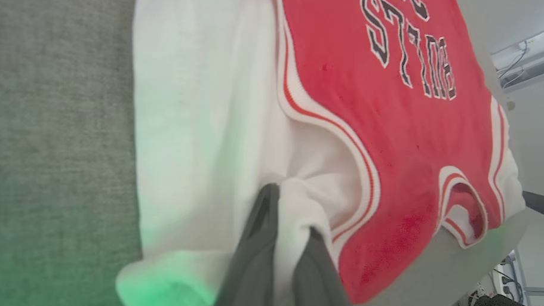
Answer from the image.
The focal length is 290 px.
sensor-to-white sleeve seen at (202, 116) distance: 3.9 inches
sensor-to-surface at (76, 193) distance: 3.4 inches
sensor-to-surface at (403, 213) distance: 6.9 inches
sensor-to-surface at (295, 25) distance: 5.7 inches
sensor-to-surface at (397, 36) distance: 8.4 inches
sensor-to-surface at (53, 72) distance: 3.4 inches
